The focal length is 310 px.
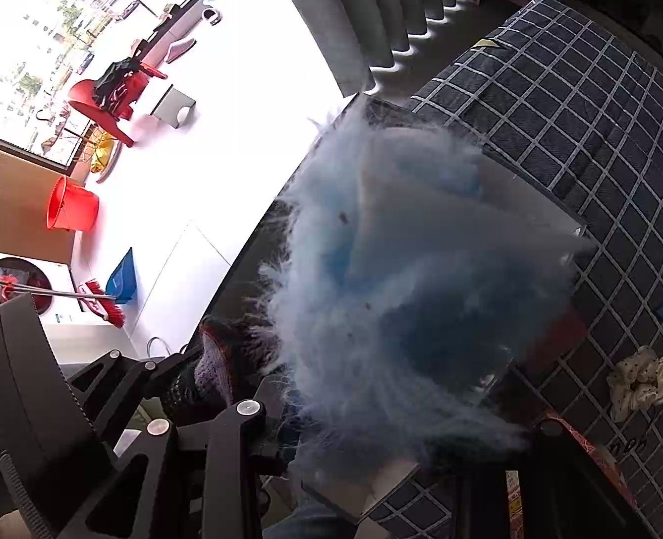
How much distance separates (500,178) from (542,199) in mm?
36

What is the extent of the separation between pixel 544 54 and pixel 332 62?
0.693m

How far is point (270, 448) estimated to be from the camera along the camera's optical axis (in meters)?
0.072

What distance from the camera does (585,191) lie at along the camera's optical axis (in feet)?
0.747

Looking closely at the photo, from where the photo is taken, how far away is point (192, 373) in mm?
154

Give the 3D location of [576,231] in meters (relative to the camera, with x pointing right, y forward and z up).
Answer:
(0.170, 0.162, 0.027)

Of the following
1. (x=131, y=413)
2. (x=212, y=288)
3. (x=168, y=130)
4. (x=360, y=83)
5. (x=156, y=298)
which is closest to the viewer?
(x=131, y=413)

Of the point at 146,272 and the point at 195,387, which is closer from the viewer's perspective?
the point at 195,387

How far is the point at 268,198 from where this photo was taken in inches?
39.26

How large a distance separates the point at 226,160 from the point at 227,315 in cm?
101.2

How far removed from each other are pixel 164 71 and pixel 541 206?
213.8 centimetres

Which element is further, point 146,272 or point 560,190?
point 146,272

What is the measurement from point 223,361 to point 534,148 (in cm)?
33.6

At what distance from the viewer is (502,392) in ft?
0.786

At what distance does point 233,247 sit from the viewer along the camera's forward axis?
3.342 feet

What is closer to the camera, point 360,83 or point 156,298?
point 360,83

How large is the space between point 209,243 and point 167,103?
758 mm

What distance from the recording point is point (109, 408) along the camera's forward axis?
122 millimetres

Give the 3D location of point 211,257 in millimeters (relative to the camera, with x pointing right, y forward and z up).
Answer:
(-436, 1048, 43)

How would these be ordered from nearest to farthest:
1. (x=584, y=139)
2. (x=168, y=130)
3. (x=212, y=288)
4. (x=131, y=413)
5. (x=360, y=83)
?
(x=131, y=413) → (x=584, y=139) → (x=360, y=83) → (x=212, y=288) → (x=168, y=130)

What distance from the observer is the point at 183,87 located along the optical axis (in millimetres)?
1307

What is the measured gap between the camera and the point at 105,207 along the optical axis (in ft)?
4.637

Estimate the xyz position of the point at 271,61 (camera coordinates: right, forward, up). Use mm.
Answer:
(-287, 1114, 922)
